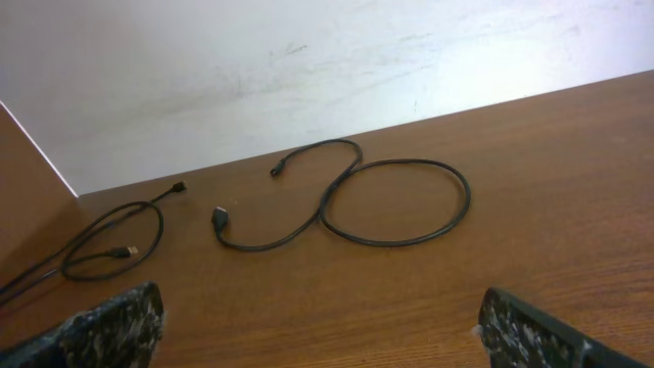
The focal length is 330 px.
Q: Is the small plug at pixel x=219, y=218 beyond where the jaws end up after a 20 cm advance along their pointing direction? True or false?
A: True
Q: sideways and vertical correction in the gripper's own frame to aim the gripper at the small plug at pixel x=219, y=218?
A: It's 0.149 m to the left and 0.169 m down in the gripper's frame.
